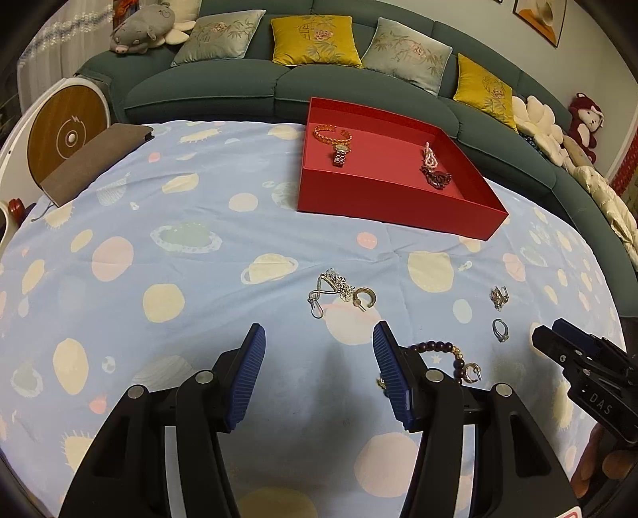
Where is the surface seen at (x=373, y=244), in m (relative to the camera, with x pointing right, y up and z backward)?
(0.050, 0.021, -0.226)

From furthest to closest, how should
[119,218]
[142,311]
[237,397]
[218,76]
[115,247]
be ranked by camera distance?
[218,76], [119,218], [115,247], [142,311], [237,397]

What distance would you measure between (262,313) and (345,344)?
62 mm

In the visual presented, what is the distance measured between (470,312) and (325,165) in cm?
23.5

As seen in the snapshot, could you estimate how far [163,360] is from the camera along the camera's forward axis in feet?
0.44

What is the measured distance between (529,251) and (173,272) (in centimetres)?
45.2

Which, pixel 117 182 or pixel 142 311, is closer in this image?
pixel 142 311

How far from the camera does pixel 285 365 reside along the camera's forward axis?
0.15 metres

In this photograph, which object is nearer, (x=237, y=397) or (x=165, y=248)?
(x=237, y=397)

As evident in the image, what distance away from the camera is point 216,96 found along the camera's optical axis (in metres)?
0.68

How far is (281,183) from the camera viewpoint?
0.26m

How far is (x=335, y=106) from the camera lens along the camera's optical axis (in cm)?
34.6

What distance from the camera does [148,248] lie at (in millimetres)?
184

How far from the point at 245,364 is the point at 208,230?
0.509 ft

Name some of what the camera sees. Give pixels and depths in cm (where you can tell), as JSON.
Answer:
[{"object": "red tray", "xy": [399, 207], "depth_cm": 22.8}, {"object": "gold watch", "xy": [340, 155], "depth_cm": 29.0}, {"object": "brown pouch", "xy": [95, 159]}, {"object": "green sofa", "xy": [239, 84], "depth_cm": 67.3}, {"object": "gold bracelet", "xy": [333, 135]}, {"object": "pink bead string", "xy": [429, 156]}]

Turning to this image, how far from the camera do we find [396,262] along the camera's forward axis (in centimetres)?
21.5

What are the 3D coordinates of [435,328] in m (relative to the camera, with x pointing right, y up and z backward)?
(0.094, -0.050, -0.184)

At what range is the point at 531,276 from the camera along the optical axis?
24.5 centimetres
